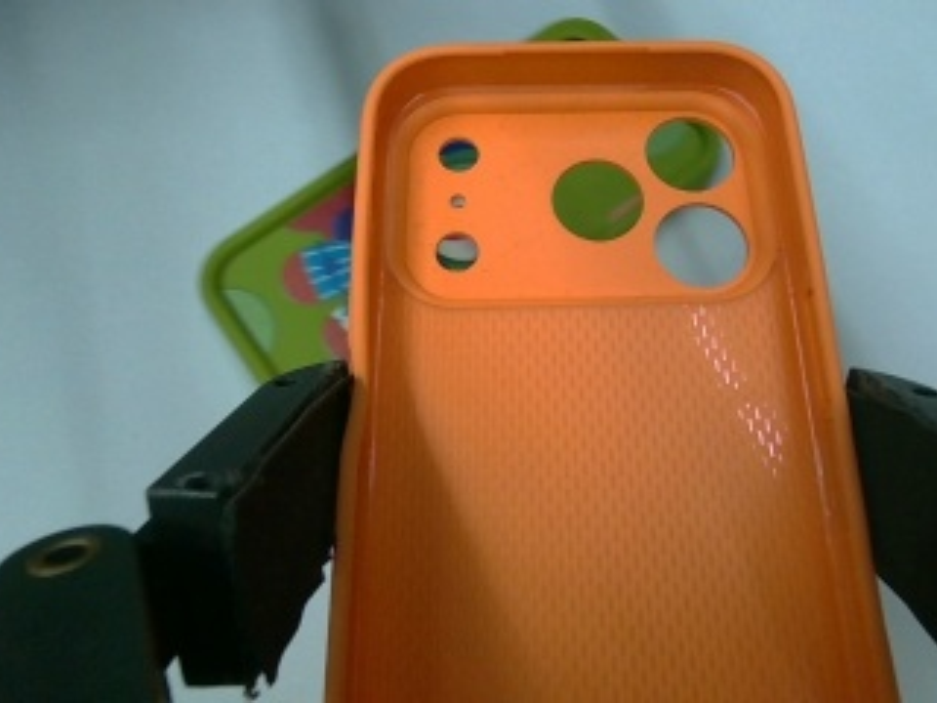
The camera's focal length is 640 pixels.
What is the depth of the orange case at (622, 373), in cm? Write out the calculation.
Real size ≈ 6.5 cm
Endpoints: (355, 373), (838, 373)
Size in the image = 838 − 355 = 483 px
Distance from the camera = focal length × real size ÷ size in the image = 640 × 6.5 ÷ 483 = 8.6 cm
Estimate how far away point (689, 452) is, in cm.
8.7
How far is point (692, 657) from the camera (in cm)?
7.8
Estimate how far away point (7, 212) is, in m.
0.200
